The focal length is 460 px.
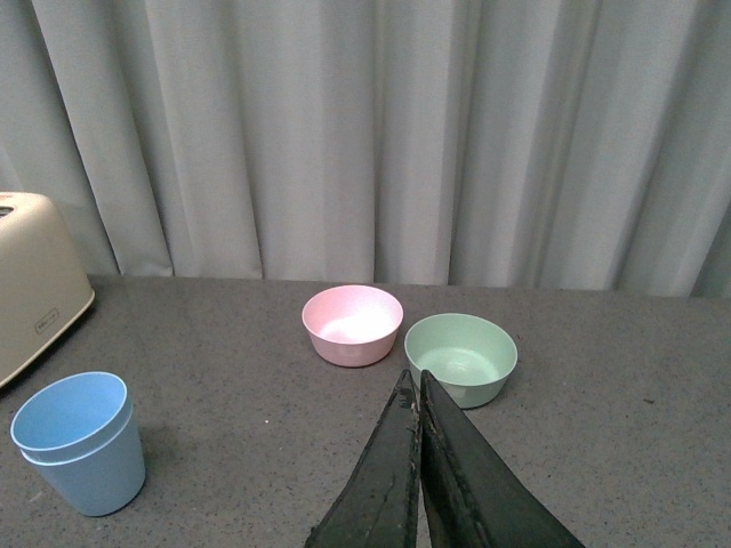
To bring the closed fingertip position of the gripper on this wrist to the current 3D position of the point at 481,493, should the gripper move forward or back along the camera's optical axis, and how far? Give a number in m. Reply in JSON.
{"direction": "back", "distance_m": 0.035}

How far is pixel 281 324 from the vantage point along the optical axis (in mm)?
601

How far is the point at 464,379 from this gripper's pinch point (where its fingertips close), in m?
0.428

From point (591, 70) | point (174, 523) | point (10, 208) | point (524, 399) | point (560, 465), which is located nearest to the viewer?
point (174, 523)

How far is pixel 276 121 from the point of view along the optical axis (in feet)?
1.921

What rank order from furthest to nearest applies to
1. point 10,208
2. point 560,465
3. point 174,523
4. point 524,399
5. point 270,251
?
point 270,251, point 10,208, point 524,399, point 560,465, point 174,523

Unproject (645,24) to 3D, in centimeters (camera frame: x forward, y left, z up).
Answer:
(51.8, -32.2, 29.4)

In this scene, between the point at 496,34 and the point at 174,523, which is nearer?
the point at 174,523

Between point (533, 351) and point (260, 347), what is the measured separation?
33.5cm

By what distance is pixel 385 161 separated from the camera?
24.73 inches

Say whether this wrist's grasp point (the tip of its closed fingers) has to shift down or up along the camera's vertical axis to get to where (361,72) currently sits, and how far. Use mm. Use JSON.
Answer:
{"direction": "up", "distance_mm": 273}

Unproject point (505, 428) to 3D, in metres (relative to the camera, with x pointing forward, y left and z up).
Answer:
(0.449, -0.138, -0.148)

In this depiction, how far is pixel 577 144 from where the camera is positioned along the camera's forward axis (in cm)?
62.0

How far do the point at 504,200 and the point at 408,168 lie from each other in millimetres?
146

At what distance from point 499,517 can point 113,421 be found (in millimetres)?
352

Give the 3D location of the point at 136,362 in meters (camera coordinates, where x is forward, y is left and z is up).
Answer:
(0.537, 0.273, -0.099)

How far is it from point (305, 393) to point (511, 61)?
466 mm

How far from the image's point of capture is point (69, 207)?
642mm

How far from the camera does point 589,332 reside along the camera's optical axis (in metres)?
0.588

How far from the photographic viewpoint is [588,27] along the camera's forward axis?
54.0 cm

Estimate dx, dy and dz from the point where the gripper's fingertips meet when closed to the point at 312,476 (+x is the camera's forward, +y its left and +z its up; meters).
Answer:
(0.301, 0.056, -0.152)

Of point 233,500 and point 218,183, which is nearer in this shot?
point 233,500

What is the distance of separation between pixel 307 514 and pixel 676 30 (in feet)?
2.071

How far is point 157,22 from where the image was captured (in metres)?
0.496

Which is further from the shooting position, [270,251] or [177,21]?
[270,251]

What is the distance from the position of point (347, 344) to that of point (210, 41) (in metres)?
0.381

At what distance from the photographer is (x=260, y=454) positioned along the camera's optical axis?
0.422m
